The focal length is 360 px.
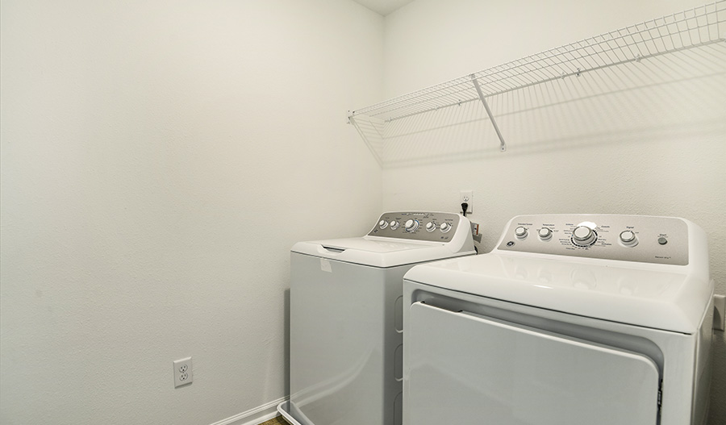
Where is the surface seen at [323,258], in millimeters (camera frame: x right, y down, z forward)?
(-159, 186, 1467)

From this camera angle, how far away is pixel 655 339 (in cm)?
63

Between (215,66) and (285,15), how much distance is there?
47 cm

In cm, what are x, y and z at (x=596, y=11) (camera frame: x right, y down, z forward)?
(88, -76, 137)

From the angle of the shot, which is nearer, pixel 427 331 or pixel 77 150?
pixel 427 331

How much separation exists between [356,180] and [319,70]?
2.05 feet

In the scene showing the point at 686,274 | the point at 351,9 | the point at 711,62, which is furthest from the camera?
the point at 351,9

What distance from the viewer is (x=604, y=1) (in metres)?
1.35

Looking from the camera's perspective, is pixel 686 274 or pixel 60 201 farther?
pixel 60 201

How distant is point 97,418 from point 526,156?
77.2 inches

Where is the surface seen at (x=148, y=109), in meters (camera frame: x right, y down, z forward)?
(-0.82, -0.40, 1.39)

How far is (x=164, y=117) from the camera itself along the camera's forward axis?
56.3 inches

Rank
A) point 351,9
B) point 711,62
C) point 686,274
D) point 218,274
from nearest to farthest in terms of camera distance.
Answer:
point 686,274 < point 711,62 < point 218,274 < point 351,9

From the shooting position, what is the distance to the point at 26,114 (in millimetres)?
1169

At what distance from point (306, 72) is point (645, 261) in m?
1.62

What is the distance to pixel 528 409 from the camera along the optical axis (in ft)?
2.55

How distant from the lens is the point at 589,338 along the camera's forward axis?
0.74 meters

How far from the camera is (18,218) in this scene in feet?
3.81

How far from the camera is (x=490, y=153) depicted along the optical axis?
171 centimetres

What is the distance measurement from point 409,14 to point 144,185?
167 cm

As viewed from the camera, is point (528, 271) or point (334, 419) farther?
point (334, 419)

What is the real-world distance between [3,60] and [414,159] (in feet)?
5.59

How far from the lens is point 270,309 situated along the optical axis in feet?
5.74
